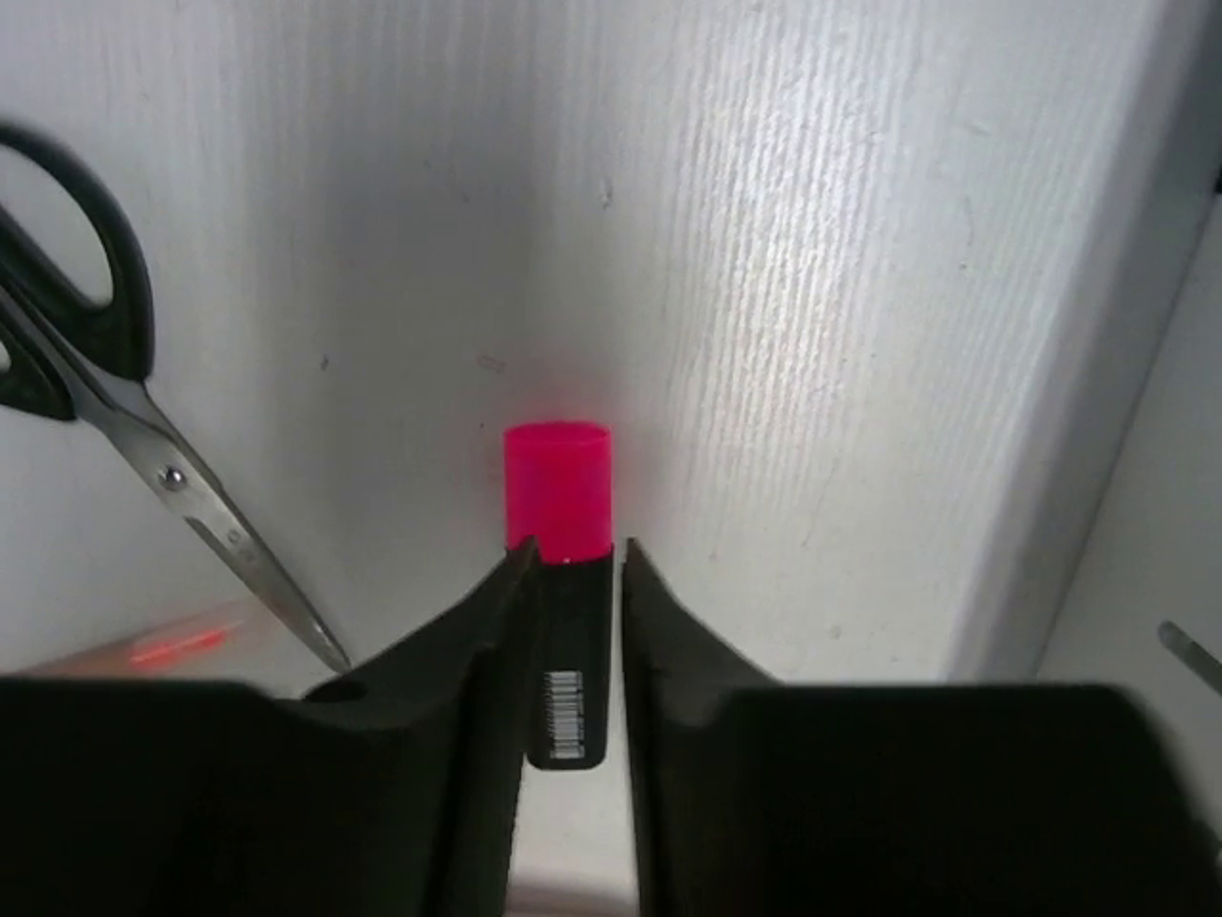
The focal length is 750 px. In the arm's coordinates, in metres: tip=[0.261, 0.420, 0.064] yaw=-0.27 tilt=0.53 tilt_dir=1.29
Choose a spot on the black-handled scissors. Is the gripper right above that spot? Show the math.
Black-handled scissors: at (79, 354)
Spot straight below the gripper: (583, 506)
Error right in the picture ≈ -0.124 m
Error up in the picture ≈ 0.030 m
Picture right, in the arm's axes = (cos(yaw), sin(yaw)) = (cos(-0.27), sin(-0.27)) = (0.964, -0.267)
Picture up, in the arm's axes = (-sin(yaw), cos(yaw)) = (0.267, 0.964)
Move = error right × picture right + error up × picture up = -0.124 × (0.964, -0.267) + 0.030 × (0.267, 0.964) = (-0.112, 0.062) m
Goal = tip + move = (0.261, 0.420) + (-0.112, 0.062) = (0.149, 0.482) m
Length of the move = √((-0.112)² + 0.062²) = 0.128 m
Lined up (within 0.02 m)? 0.128 ≥ 0.02, so no
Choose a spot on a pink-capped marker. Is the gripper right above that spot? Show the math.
Pink-capped marker: at (558, 463)
Spot straight below the gripper: (583, 506)
Error right in the picture ≈ -0.006 m
Error up in the picture ≈ 0.011 m
Picture right, in the arm's axes = (cos(yaw), sin(yaw)) = (cos(-0.27), sin(-0.27)) = (0.964, -0.267)
Picture up, in the arm's axes = (-sin(yaw), cos(yaw)) = (0.267, 0.964)
Move = error right × picture right + error up × picture up = -0.006 × (0.964, -0.267) + 0.011 × (0.267, 0.964) = (-0.003, 0.012) m
Goal = tip + move = (0.261, 0.420) + (-0.003, 0.012) = (0.258, 0.432) m
Length of the move = √((-0.003)² + 0.012²) = 0.012 m
Lined up (within 0.02 m)? 0.012 < 0.02, so yes
